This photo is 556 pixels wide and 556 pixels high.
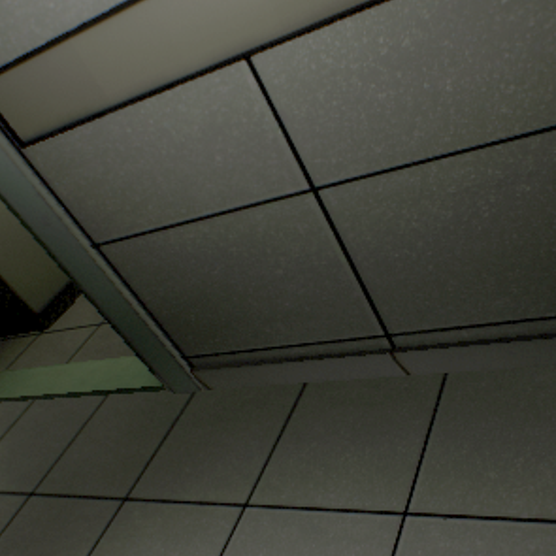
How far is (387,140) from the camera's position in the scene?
135cm

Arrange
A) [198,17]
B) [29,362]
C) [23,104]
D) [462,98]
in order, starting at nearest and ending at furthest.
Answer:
[462,98] < [198,17] < [23,104] < [29,362]

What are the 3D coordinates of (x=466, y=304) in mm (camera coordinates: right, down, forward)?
(501, 72, 1535)

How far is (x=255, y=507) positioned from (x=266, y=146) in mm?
960

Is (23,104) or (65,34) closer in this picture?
(65,34)

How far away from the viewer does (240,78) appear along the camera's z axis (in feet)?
4.65

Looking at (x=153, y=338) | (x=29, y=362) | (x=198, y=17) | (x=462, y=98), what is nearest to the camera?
(x=462, y=98)

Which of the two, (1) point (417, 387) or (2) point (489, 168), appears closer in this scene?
(2) point (489, 168)

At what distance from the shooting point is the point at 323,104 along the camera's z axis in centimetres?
137

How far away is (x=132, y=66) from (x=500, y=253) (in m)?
0.93

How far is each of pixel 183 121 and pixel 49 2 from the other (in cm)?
36

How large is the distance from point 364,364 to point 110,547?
940mm

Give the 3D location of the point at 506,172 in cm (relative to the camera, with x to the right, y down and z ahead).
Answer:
(49, -22, 127)

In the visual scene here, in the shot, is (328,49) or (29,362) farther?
(29,362)

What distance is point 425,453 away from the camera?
149 centimetres

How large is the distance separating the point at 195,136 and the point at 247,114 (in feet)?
0.56

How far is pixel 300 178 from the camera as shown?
1.51 metres

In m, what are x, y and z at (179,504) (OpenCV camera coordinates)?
(-0.29, 0.69, 1.82)

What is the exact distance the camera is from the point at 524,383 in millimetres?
1512

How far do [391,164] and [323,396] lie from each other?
0.82m

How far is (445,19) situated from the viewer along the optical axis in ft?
3.78

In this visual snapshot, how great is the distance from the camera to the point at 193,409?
2197 mm

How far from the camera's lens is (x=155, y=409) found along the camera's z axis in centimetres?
232
